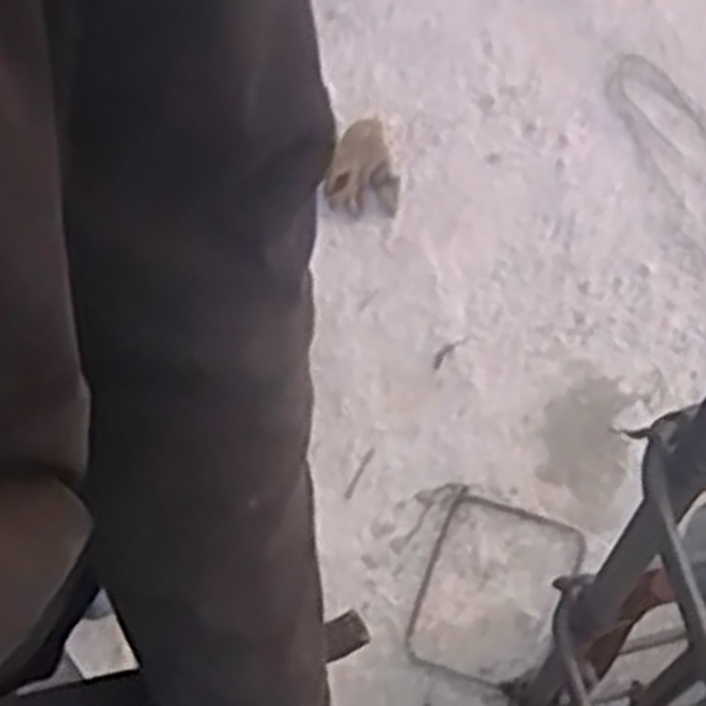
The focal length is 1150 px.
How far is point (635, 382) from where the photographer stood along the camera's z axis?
1.461 metres

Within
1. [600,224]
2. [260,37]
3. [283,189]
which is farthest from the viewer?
[600,224]

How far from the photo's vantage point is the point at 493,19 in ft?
5.688

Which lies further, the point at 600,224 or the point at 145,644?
the point at 600,224

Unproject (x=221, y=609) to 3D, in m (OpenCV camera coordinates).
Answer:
(-0.051, 0.101, 0.460)

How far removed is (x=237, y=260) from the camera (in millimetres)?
404

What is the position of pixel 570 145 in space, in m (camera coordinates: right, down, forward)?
(0.308, -0.291, 1.607)

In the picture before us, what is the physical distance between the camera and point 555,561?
135.4 cm

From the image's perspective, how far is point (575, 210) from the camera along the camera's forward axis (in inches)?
61.94

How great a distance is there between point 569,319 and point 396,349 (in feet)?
0.770

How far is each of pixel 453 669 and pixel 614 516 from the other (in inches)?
10.48

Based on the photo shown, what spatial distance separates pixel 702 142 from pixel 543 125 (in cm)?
22.4

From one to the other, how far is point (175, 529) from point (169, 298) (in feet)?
0.343

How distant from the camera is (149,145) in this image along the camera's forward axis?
0.369m

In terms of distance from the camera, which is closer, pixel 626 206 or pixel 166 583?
pixel 166 583

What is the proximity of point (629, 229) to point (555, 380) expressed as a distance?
263 mm

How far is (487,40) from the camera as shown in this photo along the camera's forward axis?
1703 millimetres

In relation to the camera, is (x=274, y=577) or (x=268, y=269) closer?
(x=268, y=269)

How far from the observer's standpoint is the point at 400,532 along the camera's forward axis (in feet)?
4.512

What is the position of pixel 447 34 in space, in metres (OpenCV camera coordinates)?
(0.140, -0.466, 1.682)

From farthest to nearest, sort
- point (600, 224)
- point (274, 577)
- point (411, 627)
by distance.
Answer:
point (600, 224), point (411, 627), point (274, 577)

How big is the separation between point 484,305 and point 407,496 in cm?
28.4

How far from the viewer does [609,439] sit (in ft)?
4.600
